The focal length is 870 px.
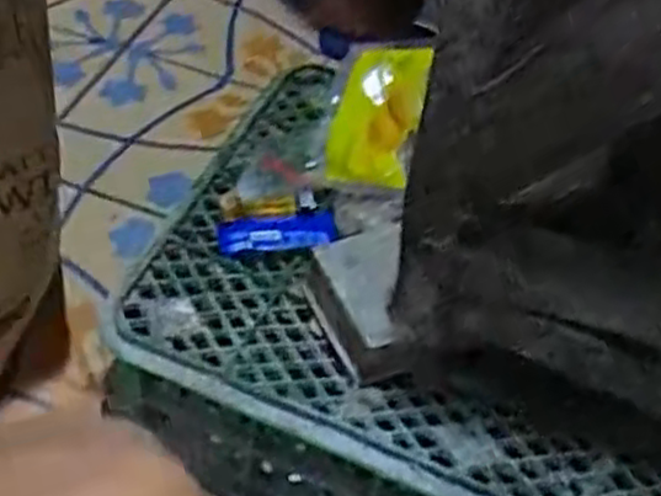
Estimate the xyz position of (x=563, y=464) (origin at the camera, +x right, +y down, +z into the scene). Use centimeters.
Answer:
(16.7, 15.6, 64.0)

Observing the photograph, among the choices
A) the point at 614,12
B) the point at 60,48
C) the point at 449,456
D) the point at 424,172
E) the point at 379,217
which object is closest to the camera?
the point at 614,12

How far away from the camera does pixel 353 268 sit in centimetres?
67.7

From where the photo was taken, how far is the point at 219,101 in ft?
3.524

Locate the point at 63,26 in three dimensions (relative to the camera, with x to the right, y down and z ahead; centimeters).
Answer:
(-34.8, -28.9, 110.4)

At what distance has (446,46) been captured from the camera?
0.491 m

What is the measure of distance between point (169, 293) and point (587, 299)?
1.061ft

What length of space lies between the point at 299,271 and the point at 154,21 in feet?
2.026

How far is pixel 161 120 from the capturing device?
1021 millimetres

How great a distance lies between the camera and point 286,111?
84.0 cm

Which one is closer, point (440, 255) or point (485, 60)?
point (485, 60)

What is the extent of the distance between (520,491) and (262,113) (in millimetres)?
426

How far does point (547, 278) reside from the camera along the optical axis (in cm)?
60.9

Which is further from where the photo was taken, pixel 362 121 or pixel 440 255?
pixel 362 121

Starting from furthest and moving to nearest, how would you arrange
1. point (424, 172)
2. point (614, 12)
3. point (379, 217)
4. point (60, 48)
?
point (60, 48) → point (379, 217) → point (424, 172) → point (614, 12)

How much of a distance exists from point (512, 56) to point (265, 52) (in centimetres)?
68.6

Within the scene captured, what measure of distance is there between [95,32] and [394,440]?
74.6 cm

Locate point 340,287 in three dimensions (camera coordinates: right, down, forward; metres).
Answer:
(0.007, 0.030, 0.661)

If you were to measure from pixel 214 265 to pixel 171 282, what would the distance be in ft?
0.127

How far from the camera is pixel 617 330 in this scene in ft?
1.988

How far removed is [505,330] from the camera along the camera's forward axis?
0.621m

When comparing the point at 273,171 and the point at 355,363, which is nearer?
the point at 355,363

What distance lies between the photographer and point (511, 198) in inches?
22.52
